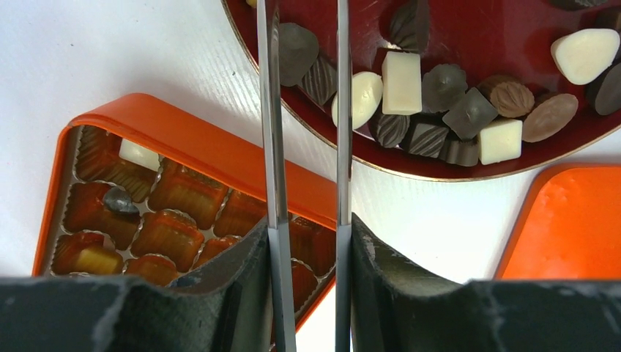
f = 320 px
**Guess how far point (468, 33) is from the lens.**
about 0.193 m

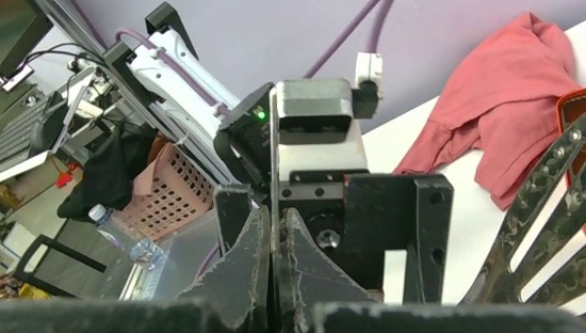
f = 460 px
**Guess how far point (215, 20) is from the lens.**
about 0.801 m

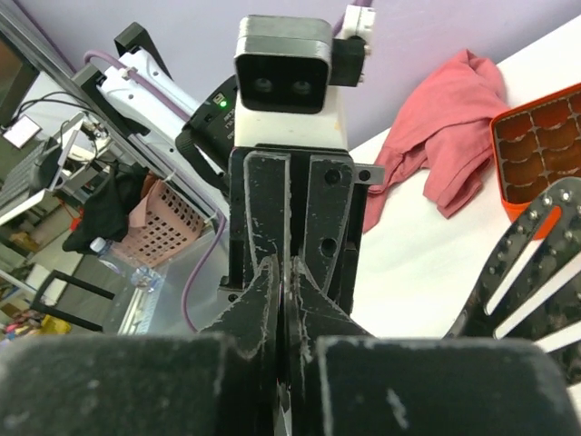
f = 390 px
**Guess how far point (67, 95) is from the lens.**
about 0.768 m

